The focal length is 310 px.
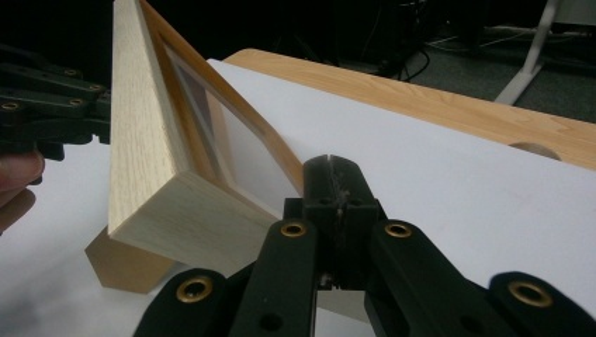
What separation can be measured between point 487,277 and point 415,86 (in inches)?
11.90

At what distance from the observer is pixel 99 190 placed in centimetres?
36.4

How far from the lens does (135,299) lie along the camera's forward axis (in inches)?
9.93

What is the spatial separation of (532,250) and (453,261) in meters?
0.057

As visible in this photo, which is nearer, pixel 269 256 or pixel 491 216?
pixel 269 256

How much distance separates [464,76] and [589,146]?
4.537 feet

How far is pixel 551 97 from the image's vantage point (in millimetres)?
1302

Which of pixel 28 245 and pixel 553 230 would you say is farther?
pixel 28 245

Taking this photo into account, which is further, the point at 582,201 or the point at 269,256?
the point at 582,201

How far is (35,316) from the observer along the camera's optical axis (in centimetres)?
25.6

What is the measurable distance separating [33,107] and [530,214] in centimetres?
33.1

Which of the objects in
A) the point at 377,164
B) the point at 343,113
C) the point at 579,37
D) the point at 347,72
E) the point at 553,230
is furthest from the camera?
the point at 579,37

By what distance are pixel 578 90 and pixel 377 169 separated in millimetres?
1537

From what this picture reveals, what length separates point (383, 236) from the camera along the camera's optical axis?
7.0 cm

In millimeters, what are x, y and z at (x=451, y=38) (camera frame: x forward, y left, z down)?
(1720, -875, -734)

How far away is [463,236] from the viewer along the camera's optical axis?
0.797 ft

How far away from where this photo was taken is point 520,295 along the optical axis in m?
0.053

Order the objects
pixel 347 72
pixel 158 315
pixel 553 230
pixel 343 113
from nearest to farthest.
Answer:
pixel 158 315 < pixel 553 230 < pixel 343 113 < pixel 347 72

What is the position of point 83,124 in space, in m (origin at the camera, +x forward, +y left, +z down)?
(0.141, 0.099, -0.020)

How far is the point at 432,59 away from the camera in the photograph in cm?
167.4

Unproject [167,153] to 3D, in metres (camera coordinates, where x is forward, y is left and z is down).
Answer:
(0.073, 0.031, -0.003)

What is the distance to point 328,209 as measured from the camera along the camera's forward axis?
79 mm
